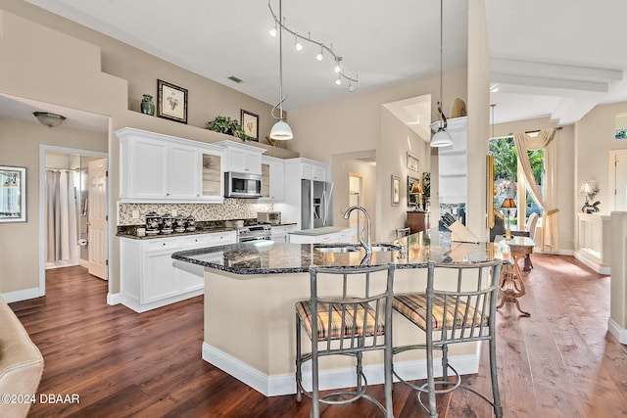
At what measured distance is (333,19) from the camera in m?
3.48

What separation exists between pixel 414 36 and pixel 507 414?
13.2ft

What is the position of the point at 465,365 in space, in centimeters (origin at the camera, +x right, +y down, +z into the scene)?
(112, 115, 215)

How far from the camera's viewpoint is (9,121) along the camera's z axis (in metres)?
3.74

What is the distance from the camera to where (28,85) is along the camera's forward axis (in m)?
3.04

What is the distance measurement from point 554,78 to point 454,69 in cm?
155

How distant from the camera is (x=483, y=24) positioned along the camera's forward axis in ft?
9.48

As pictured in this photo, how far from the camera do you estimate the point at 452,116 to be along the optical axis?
388 centimetres

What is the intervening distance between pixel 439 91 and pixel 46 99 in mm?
5258

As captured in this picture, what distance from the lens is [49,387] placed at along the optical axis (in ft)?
6.60

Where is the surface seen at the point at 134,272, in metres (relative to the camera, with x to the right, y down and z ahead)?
(-2.14, 0.76, 3.51)

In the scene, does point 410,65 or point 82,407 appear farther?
point 410,65

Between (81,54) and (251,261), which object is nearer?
(251,261)

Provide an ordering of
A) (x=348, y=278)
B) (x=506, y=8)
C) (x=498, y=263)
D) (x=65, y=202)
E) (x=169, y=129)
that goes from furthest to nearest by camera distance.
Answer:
(x=65, y=202) → (x=169, y=129) → (x=506, y=8) → (x=348, y=278) → (x=498, y=263)

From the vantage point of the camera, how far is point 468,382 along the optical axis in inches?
80.6

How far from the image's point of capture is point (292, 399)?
73.2 inches

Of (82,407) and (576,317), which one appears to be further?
(576,317)

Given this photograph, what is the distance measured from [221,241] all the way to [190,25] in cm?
283

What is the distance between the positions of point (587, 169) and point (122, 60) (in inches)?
348

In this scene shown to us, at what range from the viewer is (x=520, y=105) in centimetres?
612

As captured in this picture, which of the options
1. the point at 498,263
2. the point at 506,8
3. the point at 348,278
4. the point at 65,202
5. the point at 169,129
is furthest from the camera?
the point at 65,202

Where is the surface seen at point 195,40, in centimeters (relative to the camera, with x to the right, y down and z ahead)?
(-158, -226, 392)

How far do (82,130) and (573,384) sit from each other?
6.24 meters
